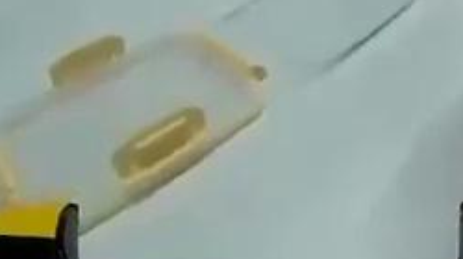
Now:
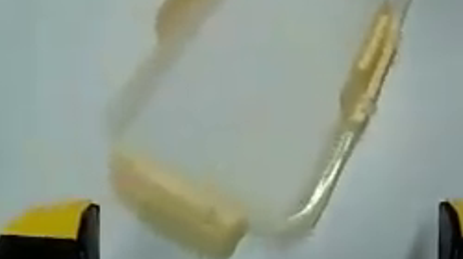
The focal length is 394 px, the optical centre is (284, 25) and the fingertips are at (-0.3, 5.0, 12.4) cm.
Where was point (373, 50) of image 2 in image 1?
[156, 139]
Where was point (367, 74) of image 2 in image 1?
[149, 156]
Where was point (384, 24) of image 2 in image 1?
[179, 125]
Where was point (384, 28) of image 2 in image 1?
[178, 128]
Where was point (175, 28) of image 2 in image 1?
[68, 82]
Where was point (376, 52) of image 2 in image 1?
[163, 142]
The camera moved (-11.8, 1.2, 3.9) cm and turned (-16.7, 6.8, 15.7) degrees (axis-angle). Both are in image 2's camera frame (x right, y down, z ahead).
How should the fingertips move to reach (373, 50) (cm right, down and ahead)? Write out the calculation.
In image 1: (156, 139)
Lens distortion: noticeable, but triangulation still works here
Without the rotation = (156, 139) rotated by (16.7, -6.8, -15.7) degrees = (131, 61)
Shift in x = 131 - 373 = -242 px
Pixels from centre = 131 - 284 = -153 px
Depth = (focal length * move right - pixels from centre * move ahead) / shift = (394 * (-11.8) - (-153) * 3.9) / (-242) = (-4649.2 - (-596.7)) / (-242) = -4052.5 / (-242) = 16.7 cm
Right of the camera = (x - centre x) * depth / focal length = (373 - 284) * 16.7 / 394 = 3.8 cm
Down from the camera = (y - centre y) * depth / focal length = (50 - 25) * 16.7 / 394 = 1.1 cm
From the fingertips = (right, down, depth) - fingertips = (3.8, 1.1, 16.7) - (-0.3, 5.0, 12.4) = (4.1, -3.9, 4.3) cm
Is that point where the fingertips would close? no
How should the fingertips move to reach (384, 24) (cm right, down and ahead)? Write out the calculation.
In image 1: (179, 125)
Lens distortion: small
Without the rotation = (179, 125) rotated by (16.7, -6.8, -15.7) degrees = (149, 42)
Shift in x = 149 - 384 = -235 px
Pixels from centre = 149 - 284 = -135 px
Depth = (focal length * move right - pixels from centre * move ahead) / shift = (394 * (-11.8) - (-135) * 3.9) / (-235) = (-4649.2 - (-526.5)) / (-235) = -4122.7 / (-235) = 17.5 cm
Right of the camera = (x - centre x) * depth / focal length = (384 - 284) * 17.5 / 394 = 4.4 cm
Down from the camera = (y - centre y) * depth / focal length = (24 - 25) * 17.5 / 394 = 0.0 cm
From the fingertips = (right, down, depth) - fingertips = (4.4, 0.0, 17.5) - (-0.3, 5.0, 12.4) = (4.7, -5.0, 5.1) cm
Is that point where the fingertips would close? no
